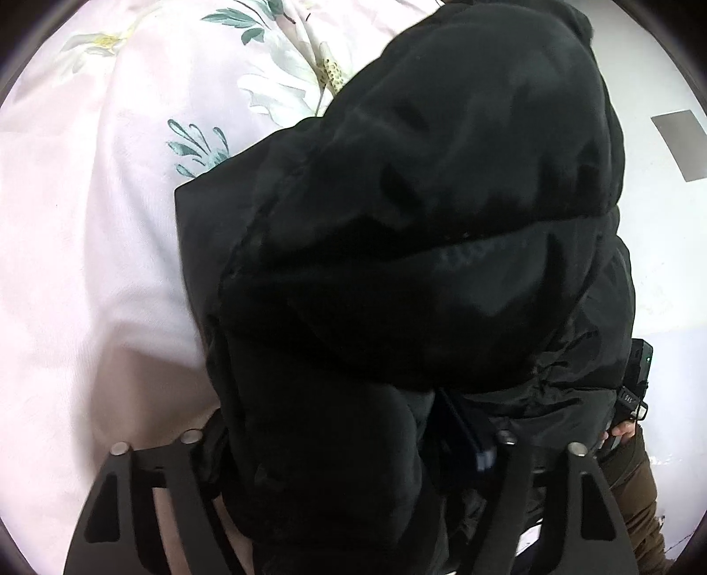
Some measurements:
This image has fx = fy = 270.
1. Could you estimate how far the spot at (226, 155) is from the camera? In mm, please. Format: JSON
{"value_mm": 91}
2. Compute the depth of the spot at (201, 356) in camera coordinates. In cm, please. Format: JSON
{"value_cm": 9.0}
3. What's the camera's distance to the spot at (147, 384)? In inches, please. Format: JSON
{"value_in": 3.1}
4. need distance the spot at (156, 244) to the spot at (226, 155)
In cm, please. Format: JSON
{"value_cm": 4.6}
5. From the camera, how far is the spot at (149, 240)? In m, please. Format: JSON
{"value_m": 0.076}
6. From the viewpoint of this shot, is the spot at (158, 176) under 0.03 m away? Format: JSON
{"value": false}
